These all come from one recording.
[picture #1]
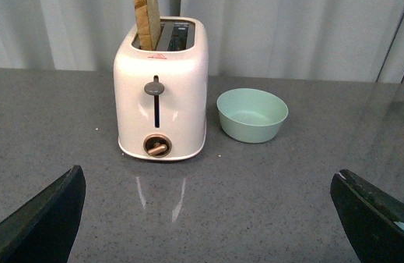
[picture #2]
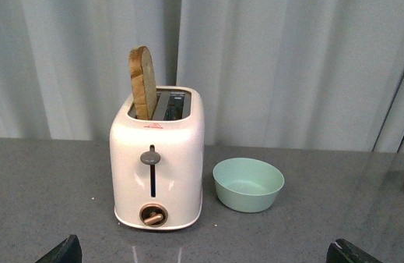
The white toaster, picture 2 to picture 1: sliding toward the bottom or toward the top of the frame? Toward the top.
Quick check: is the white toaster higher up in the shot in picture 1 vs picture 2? Yes.
